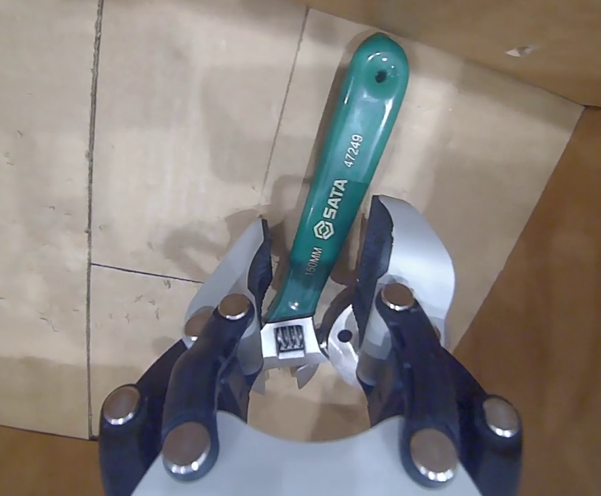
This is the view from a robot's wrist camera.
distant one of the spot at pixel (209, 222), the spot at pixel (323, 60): the spot at pixel (209, 222)
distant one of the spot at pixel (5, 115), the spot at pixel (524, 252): the spot at pixel (524, 252)
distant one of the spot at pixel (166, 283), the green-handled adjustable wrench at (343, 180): the spot at pixel (166, 283)
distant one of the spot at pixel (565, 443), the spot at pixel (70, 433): the spot at pixel (70, 433)
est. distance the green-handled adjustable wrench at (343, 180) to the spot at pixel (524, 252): 3.4 inches
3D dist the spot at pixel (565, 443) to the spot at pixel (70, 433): 8.9 inches
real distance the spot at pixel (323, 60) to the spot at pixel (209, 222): 2.8 inches
